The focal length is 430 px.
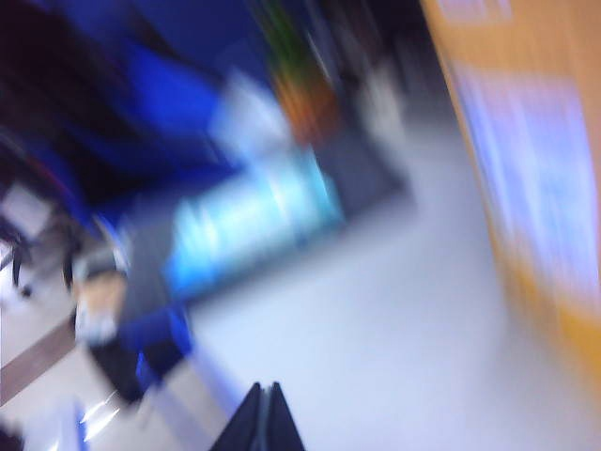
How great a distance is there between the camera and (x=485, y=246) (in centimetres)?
43.1

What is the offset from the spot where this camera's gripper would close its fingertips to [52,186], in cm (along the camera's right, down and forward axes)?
(-10.4, -5.4, 9.5)

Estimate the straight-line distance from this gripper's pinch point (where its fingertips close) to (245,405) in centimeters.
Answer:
0.9

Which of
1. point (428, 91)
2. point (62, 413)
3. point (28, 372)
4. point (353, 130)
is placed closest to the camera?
point (62, 413)

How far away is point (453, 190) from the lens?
0.514 meters

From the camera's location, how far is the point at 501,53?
198mm

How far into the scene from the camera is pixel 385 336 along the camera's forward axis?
0.401 m

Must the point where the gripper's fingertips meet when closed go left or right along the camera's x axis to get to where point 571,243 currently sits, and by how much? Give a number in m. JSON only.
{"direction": "right", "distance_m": 0.149}

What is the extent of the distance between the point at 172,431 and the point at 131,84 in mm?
1434

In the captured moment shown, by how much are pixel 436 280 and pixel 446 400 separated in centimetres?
12.3

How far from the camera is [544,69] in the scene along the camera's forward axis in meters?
0.181

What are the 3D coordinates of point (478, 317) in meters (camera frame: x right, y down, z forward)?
(0.152, 0.082, 0.377)

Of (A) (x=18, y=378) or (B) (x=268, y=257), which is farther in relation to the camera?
(A) (x=18, y=378)

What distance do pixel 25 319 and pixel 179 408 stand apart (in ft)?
4.759

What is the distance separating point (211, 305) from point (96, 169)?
363 millimetres

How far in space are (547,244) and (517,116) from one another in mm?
80

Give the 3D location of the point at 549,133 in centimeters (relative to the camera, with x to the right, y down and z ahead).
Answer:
(11.3, -4.2, 19.9)

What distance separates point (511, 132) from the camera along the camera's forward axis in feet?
0.732

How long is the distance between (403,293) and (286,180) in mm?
215

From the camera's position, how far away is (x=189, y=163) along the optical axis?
214 millimetres

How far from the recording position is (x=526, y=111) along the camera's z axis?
8.06 inches

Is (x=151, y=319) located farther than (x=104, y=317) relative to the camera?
No

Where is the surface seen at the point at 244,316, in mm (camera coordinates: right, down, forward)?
(-72, 108, 501)

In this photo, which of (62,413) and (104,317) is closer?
(62,413)

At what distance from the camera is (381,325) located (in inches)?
16.22

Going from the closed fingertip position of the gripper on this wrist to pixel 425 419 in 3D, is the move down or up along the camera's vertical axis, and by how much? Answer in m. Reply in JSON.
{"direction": "down", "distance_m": 0.114}

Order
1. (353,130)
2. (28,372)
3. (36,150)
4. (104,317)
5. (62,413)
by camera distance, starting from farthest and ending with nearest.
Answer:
1. (28,372)
2. (104,317)
3. (353,130)
4. (62,413)
5. (36,150)
